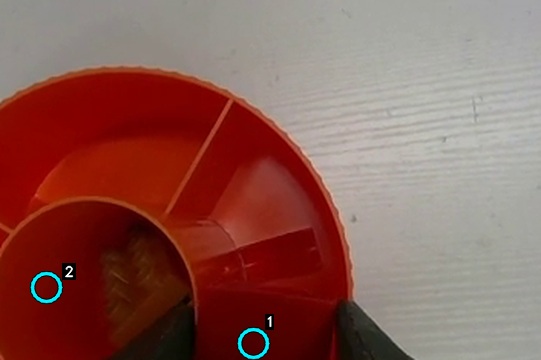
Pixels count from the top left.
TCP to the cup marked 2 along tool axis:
1.3 inches
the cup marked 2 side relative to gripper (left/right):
Left
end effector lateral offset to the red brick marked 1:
0.1 inches to the left
